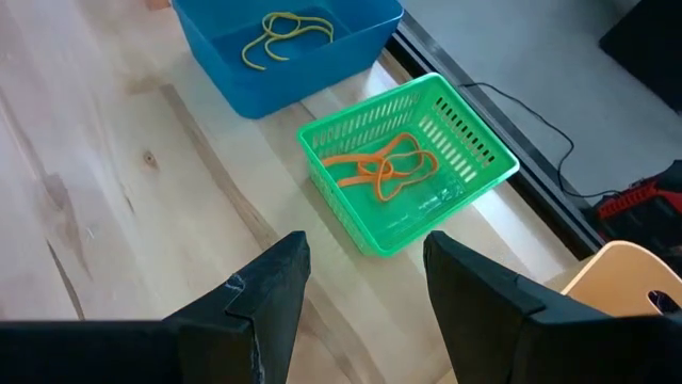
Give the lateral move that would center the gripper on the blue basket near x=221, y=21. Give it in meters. The side-to-side move that centers the gripper on the blue basket near x=221, y=21 is 0.129 m to the left.
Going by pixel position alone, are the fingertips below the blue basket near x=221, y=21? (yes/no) Yes.
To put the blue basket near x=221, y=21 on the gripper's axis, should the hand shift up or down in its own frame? To aim directly at the blue basket near x=221, y=21, the end effector must shift, in its own frame, up.
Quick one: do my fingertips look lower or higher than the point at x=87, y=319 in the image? The fingertips are higher in the image.
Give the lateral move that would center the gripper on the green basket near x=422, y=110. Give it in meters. The side-to-side move that centers the gripper on the green basket near x=422, y=110 is 0.069 m to the right.
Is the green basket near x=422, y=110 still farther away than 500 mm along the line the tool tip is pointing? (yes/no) no
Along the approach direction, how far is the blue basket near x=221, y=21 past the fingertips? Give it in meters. The blue basket near x=221, y=21 lies ahead of the gripper tips, along the gripper axis, by 0.286 m.
